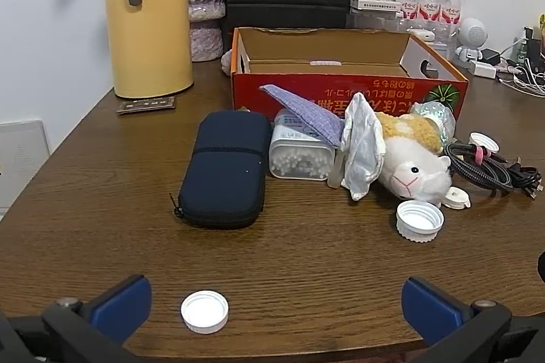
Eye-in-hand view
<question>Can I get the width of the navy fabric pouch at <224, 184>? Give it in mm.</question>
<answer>The navy fabric pouch at <224, 184>: about 68 millimeters.</answer>
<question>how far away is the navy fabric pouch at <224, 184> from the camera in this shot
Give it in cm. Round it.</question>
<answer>Somewhere near 32 centimeters.</answer>
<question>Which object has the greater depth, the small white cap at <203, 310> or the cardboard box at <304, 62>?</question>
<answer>It's the cardboard box.</answer>
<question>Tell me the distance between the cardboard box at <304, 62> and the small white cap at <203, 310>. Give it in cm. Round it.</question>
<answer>Straight line: 55 centimeters.</answer>
